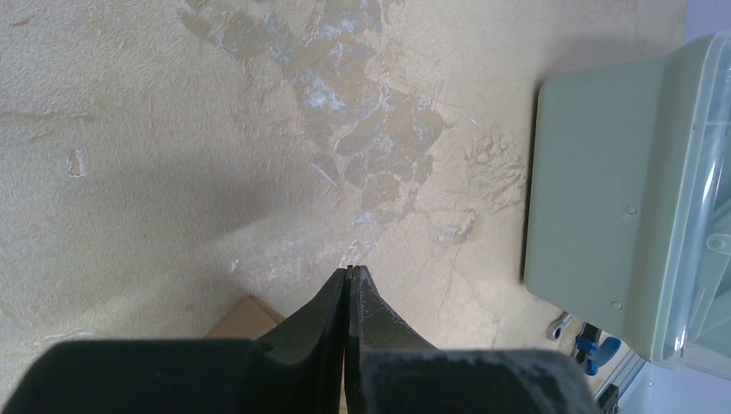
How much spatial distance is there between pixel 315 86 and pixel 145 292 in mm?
118

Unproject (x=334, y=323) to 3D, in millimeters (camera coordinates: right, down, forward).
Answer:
(-9, 29, 94)

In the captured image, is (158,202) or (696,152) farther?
(696,152)

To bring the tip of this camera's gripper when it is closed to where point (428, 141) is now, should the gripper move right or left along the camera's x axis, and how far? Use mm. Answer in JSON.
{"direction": "right", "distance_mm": 44}

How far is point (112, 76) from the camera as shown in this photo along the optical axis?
0.13 meters

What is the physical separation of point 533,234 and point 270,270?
228 millimetres

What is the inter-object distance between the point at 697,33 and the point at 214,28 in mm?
651

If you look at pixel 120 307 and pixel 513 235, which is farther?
pixel 513 235

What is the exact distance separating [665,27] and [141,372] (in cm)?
61.2

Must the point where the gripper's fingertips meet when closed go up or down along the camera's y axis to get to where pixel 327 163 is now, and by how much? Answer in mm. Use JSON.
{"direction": "up", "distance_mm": 49}

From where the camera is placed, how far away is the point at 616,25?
1.204 feet

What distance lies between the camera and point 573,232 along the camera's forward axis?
0.28m

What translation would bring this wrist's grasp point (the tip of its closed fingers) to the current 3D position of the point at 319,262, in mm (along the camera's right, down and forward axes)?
(-20, 4, 52)

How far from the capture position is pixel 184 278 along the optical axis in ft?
0.52

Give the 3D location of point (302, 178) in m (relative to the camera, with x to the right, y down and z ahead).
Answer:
(-0.034, -0.016, 0.185)

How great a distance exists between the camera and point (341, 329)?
10.5cm

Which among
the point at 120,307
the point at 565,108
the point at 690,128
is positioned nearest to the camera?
the point at 120,307

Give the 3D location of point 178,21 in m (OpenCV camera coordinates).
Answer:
(-0.074, -0.072, 0.140)

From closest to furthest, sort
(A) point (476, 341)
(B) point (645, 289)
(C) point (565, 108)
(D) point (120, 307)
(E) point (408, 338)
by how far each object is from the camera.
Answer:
1. (E) point (408, 338)
2. (D) point (120, 307)
3. (B) point (645, 289)
4. (C) point (565, 108)
5. (A) point (476, 341)

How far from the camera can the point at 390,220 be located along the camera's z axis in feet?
0.74

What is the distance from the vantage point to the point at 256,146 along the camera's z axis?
6.59 inches

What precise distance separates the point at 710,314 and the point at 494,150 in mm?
168

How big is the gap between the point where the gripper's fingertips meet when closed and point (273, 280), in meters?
0.06

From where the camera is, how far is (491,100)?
266 mm

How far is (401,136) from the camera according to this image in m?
0.22

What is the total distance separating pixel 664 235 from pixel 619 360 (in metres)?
0.47

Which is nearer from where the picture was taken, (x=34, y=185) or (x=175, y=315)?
(x=34, y=185)
